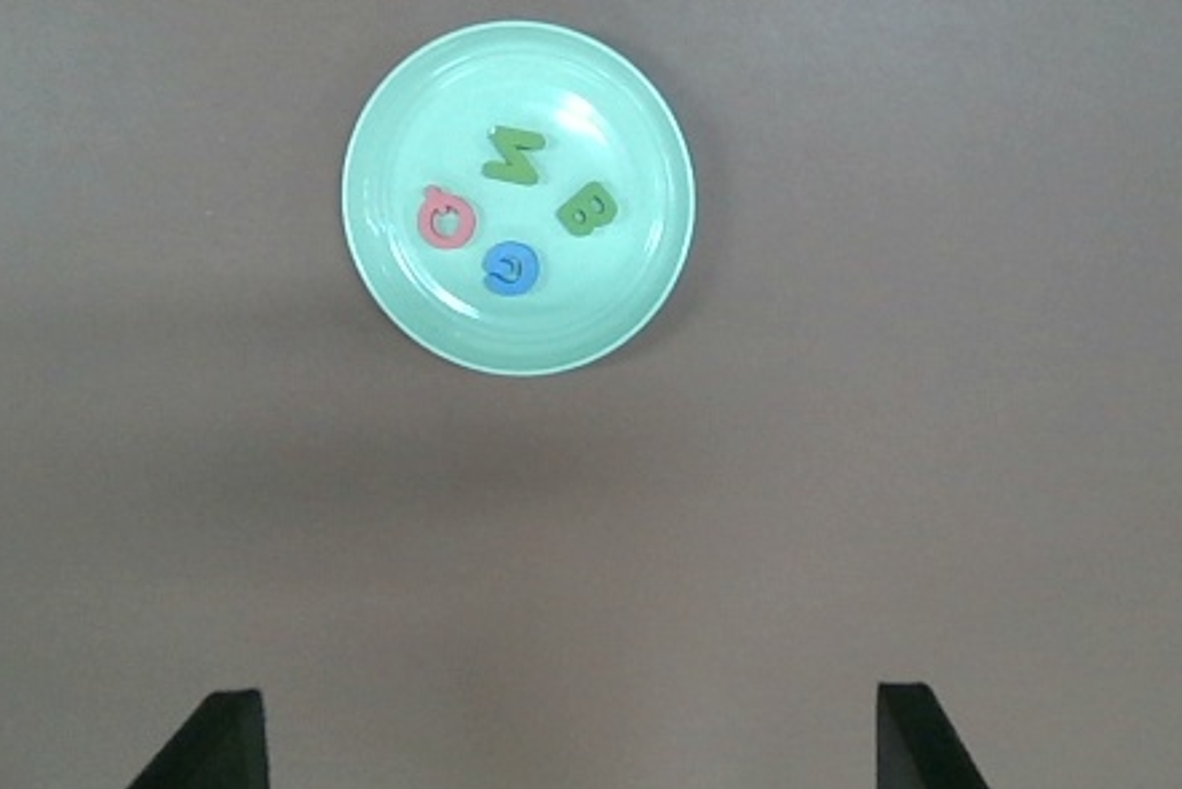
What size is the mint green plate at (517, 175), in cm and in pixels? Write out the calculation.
Actual span: about 19.7 cm
Opposite edges: (518, 22), (518, 373)
Span in the image = 373 - 22 = 351 px
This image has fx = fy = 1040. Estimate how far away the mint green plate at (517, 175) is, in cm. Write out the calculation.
Depth = focal length * actual span / span in the image = 1040 * 19.7 / 351 = 58.4 cm
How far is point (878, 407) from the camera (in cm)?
62.2
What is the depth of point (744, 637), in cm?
65.2
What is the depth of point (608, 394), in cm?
62.5
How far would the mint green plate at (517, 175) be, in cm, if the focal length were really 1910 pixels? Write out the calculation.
Depth = focal length * actual span / span in the image = 1910 * 19.7 / 351 = 107.2 cm
